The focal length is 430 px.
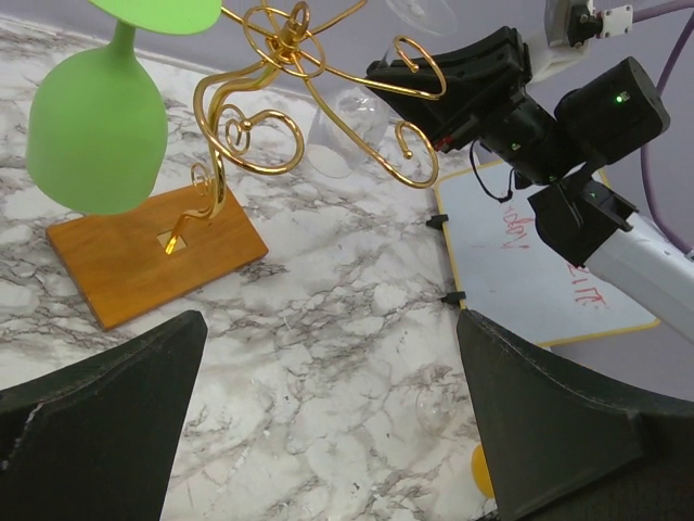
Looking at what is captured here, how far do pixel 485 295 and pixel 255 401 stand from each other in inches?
16.26

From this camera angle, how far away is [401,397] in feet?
1.977

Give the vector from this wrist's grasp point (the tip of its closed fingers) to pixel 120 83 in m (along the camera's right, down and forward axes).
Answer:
(-0.119, -0.119, 0.082)

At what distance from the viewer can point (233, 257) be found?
52.5 centimetres

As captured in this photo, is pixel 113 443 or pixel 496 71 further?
pixel 496 71

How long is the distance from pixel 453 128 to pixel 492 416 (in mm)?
311

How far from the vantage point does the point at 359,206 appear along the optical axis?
0.713m

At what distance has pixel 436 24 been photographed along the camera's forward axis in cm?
33.8

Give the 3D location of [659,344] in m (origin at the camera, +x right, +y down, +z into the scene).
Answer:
(0.541, 0.138, 0.735)

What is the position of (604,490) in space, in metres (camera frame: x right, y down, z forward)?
(0.040, 0.035, 0.066)

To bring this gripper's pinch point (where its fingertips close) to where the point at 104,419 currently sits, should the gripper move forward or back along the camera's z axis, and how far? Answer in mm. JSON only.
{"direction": "back", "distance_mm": 61}

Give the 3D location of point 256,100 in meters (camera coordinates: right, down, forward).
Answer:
(-0.153, -0.268, 0.686)

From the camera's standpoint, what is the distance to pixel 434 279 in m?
0.741

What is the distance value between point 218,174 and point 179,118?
0.280 meters

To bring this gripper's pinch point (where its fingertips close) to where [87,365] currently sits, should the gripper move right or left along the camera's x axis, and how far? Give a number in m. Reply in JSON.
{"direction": "left", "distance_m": 0.053}

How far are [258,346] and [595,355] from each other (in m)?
0.665

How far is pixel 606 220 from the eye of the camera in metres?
0.373

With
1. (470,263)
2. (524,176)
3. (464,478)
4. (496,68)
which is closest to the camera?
(496,68)

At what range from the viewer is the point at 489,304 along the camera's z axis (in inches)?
27.55

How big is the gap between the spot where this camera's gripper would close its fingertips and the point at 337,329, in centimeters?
44.6

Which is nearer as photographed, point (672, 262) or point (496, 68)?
point (496, 68)

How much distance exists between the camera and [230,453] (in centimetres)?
45.2

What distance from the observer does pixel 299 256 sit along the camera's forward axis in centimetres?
60.5

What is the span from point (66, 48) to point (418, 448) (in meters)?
0.702

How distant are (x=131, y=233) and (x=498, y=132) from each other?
1.291ft

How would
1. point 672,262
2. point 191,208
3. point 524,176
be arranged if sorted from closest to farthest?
point 672,262 < point 524,176 < point 191,208
